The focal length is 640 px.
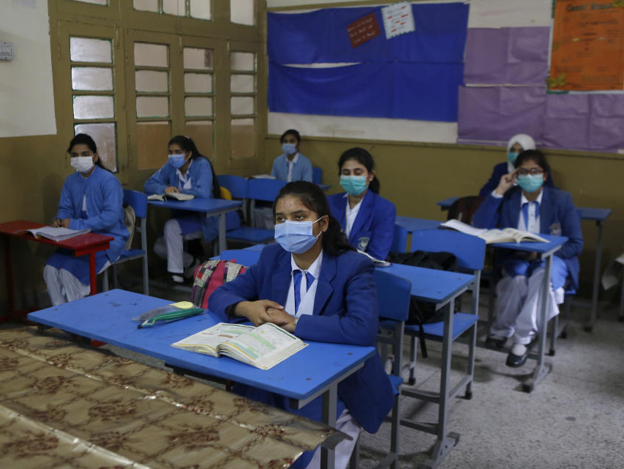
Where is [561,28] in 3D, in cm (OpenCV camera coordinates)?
(198, -163, 509)

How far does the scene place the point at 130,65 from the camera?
5.22 meters

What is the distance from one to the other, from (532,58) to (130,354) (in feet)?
12.8

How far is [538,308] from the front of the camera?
379 cm

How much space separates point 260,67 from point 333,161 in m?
1.30

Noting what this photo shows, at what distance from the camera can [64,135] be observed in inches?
188

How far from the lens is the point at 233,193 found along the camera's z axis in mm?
5599

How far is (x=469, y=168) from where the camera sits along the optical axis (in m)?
5.68

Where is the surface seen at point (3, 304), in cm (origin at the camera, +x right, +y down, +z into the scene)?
(-219, 49, 451)

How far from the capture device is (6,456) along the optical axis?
1399 millimetres

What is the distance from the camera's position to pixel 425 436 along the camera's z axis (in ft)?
9.89

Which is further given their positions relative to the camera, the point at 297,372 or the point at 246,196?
the point at 246,196

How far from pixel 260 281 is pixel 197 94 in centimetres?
400

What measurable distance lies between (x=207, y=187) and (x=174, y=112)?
980 millimetres

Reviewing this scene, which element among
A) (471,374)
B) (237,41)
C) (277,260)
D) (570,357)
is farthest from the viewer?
(237,41)

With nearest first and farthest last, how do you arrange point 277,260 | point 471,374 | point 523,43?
point 277,260, point 471,374, point 523,43

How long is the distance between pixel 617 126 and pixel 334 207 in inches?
105

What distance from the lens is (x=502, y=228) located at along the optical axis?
13.7 feet

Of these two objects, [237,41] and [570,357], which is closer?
[570,357]

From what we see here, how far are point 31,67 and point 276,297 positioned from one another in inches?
126

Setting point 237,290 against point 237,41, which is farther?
point 237,41

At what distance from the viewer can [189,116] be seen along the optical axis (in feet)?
19.3

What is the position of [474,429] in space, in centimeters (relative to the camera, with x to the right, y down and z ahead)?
(78, 94, 308)
